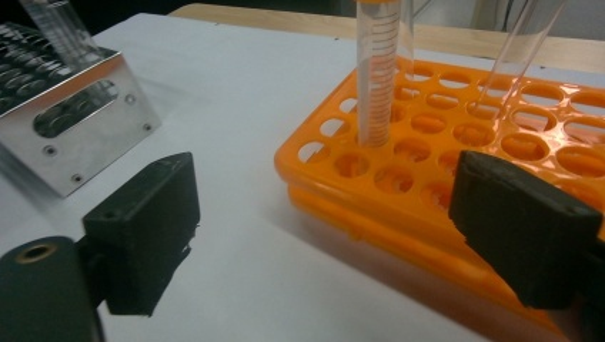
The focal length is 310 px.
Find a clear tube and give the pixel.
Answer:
(514, 57)

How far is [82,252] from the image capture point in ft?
0.20

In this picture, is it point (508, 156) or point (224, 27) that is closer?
point (508, 156)

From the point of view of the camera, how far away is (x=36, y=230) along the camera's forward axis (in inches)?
8.89

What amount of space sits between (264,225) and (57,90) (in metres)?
0.18

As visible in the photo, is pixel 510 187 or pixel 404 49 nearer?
pixel 510 187

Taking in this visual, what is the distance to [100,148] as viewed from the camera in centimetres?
25.5

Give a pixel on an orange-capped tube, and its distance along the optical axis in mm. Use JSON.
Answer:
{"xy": [378, 79], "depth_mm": 134}

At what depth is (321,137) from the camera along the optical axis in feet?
0.57

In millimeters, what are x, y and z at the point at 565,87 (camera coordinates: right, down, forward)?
(144, -46, 168)

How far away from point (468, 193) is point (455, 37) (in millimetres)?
344

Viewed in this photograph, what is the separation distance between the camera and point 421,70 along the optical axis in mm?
207

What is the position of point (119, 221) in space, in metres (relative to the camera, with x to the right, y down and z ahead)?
(-0.037, 0.010, 0.062)

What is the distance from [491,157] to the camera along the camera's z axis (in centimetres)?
8.7

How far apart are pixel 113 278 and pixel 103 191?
214 millimetres

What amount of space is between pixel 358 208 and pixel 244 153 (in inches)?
5.09

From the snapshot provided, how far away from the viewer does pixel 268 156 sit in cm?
24.3

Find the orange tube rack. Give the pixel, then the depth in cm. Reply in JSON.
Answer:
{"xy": [400, 198], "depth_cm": 13.8}

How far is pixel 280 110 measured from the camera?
0.925 feet
